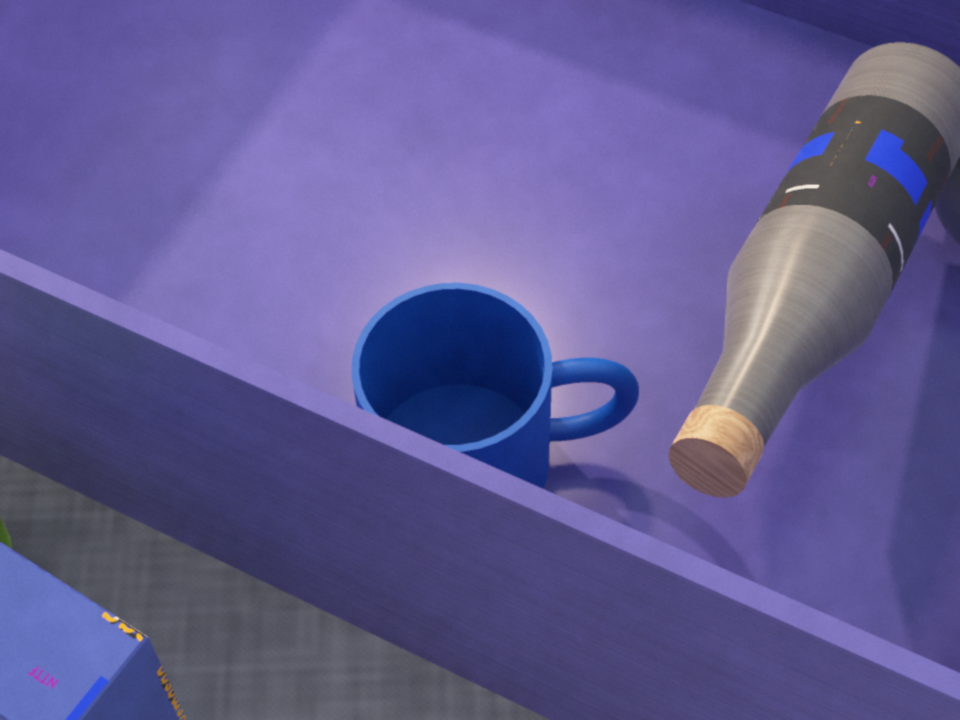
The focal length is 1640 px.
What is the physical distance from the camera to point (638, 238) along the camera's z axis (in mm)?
769

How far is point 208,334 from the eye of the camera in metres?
0.74

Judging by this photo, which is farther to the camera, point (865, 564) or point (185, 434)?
point (865, 564)

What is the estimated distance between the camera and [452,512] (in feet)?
1.76

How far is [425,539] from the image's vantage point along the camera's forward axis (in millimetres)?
564

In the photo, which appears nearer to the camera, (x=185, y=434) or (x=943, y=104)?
(x=185, y=434)

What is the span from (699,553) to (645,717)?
0.337 feet

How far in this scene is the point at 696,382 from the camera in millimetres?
726

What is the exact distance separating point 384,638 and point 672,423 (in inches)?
6.19

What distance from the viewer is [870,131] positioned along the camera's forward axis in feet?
2.18

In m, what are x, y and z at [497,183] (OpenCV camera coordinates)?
(0.008, -0.085, 0.789)

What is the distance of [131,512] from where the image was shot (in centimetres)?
69.2

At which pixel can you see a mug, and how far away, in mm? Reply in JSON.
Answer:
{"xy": [478, 377], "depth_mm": 716}

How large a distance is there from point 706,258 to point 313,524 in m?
0.25

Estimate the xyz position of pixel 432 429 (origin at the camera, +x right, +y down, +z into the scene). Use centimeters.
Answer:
(-2.1, 3.0, 71.1)

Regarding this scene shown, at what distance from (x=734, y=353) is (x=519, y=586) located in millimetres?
124

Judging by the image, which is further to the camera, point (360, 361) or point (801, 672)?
point (360, 361)

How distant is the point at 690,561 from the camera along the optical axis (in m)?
0.50
